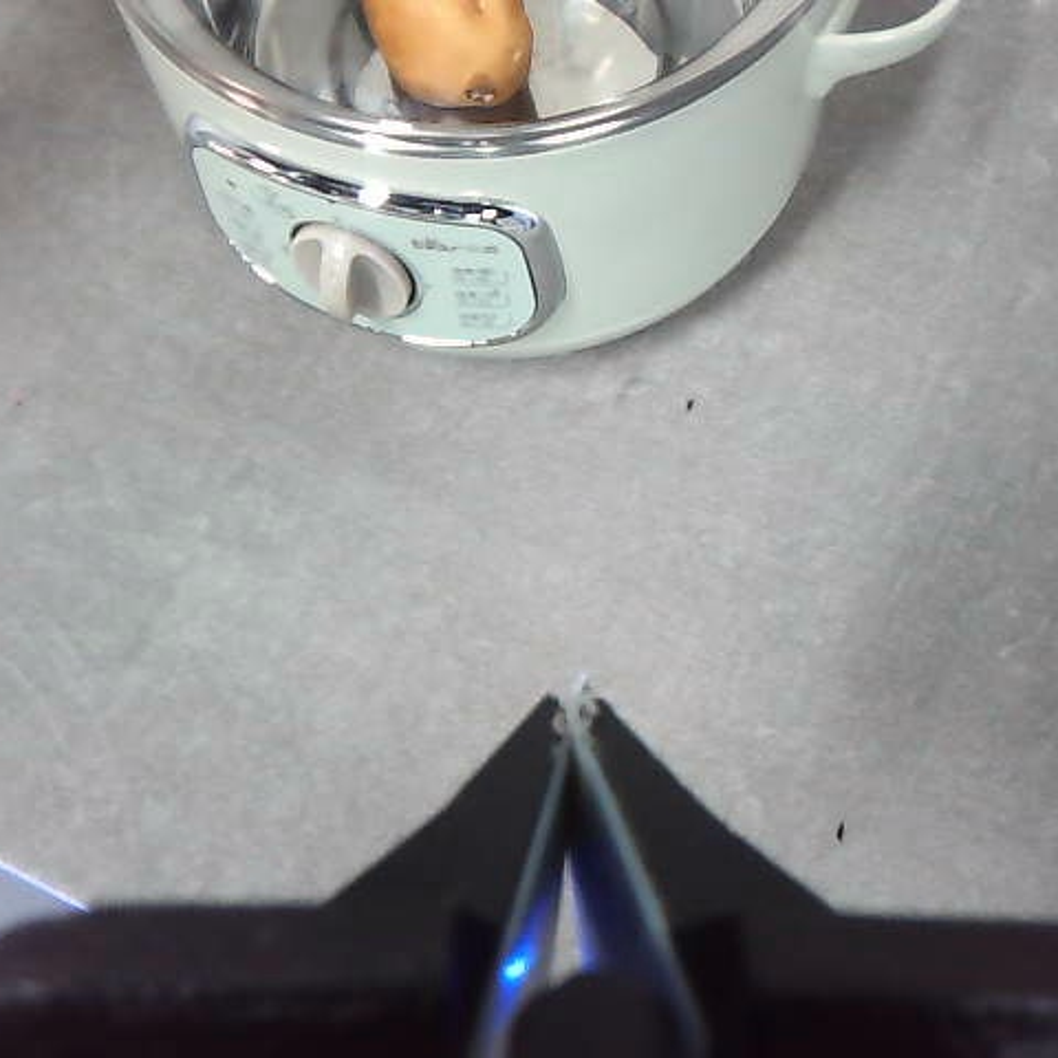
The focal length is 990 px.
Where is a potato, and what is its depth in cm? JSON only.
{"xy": [446, 47], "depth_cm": 33.6}
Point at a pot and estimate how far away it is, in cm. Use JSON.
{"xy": [631, 219], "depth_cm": 30.8}
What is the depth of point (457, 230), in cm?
29.0
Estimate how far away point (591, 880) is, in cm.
10.9
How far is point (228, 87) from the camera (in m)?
0.280
